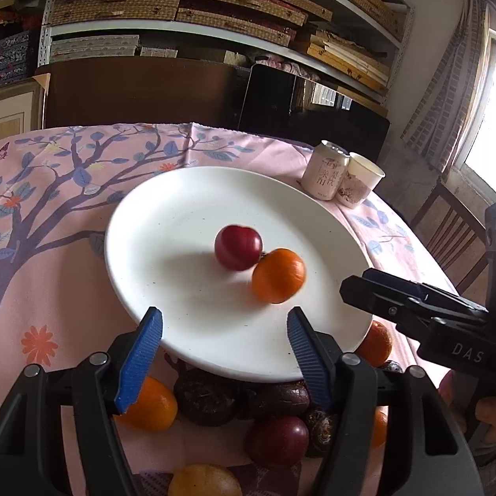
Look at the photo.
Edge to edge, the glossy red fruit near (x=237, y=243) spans 1.5 inches.
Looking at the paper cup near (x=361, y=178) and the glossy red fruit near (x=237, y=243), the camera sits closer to the glossy red fruit.
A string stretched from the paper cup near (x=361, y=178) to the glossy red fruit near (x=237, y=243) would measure 11.3 inches.
